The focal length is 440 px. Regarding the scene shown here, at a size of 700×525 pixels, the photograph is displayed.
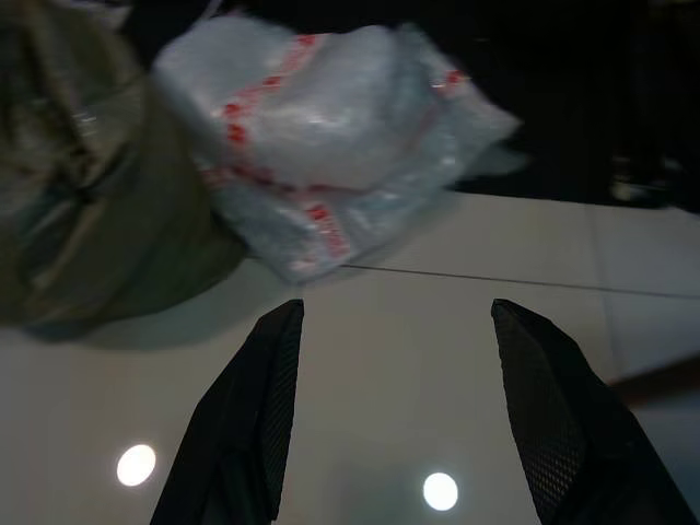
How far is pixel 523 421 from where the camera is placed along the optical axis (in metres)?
0.09

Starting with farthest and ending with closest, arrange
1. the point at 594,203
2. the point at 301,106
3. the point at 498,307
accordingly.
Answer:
the point at 594,203, the point at 301,106, the point at 498,307

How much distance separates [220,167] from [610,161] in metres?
0.73

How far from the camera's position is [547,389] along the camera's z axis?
0.272ft

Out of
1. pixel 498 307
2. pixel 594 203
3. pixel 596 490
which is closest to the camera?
pixel 596 490

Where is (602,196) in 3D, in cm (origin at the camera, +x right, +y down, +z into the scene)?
(48.6, -11.3, 85.0)

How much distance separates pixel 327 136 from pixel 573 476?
1.819 feet

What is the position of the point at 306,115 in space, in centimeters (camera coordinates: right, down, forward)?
(-5.8, -18.6, 58.9)

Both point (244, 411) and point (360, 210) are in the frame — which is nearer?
point (244, 411)

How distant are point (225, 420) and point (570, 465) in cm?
5.7

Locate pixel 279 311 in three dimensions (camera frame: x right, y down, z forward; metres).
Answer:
(-0.017, 0.013, 0.104)

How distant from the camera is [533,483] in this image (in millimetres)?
87

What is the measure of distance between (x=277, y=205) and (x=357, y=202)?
0.13 meters

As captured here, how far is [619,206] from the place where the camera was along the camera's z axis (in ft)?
2.78

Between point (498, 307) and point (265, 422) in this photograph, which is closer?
point (265, 422)

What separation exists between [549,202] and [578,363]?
82.4 cm

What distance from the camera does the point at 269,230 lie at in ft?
2.25

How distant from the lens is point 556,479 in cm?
7.7

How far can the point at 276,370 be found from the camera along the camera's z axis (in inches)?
3.31

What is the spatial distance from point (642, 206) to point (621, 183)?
0.06 metres

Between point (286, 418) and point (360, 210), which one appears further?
point (360, 210)

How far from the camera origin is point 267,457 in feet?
0.25

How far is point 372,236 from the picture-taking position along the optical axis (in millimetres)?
707
